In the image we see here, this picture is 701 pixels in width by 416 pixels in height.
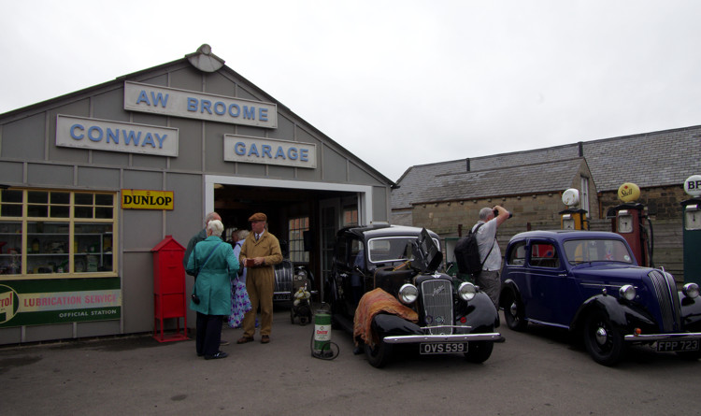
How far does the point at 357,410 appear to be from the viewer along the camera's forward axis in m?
4.26

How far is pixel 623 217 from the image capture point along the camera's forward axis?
10031 millimetres

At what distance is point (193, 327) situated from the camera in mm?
8602

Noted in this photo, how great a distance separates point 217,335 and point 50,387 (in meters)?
1.96

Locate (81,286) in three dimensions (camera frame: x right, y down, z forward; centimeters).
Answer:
(-433, 126, 755)

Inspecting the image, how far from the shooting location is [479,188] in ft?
70.9

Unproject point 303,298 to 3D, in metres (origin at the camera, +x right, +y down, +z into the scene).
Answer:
(-0.91, 1.74, 9.01)

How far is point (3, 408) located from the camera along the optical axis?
4.45 metres

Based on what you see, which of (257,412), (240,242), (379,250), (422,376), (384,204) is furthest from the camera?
(384,204)

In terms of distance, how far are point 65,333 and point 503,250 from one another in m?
12.6

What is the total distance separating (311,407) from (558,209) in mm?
16524

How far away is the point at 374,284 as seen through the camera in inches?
251

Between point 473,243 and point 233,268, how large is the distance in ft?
12.1

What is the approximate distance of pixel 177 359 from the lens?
640cm

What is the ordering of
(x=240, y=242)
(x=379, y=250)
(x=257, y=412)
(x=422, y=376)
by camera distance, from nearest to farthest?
1. (x=257, y=412)
2. (x=422, y=376)
3. (x=379, y=250)
4. (x=240, y=242)

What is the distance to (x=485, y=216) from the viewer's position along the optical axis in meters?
7.56

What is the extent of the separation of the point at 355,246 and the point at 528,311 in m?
3.02

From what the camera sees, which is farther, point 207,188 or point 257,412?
point 207,188

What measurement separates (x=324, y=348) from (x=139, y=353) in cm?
272

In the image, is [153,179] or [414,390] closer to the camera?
[414,390]

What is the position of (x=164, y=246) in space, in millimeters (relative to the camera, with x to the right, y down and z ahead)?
(-3077, 635, 7773)

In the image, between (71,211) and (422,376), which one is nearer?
(422,376)

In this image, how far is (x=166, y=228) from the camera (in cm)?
830
